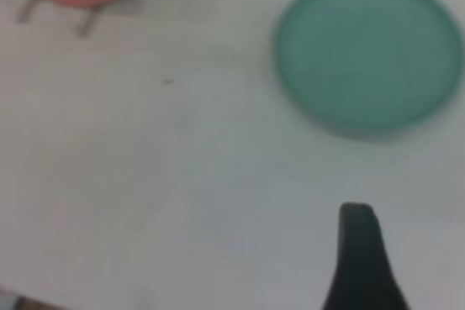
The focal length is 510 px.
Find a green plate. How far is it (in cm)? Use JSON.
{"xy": [370, 49], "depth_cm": 54.6}
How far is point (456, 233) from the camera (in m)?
0.444
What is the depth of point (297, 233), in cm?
45.7
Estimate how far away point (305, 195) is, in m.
0.475
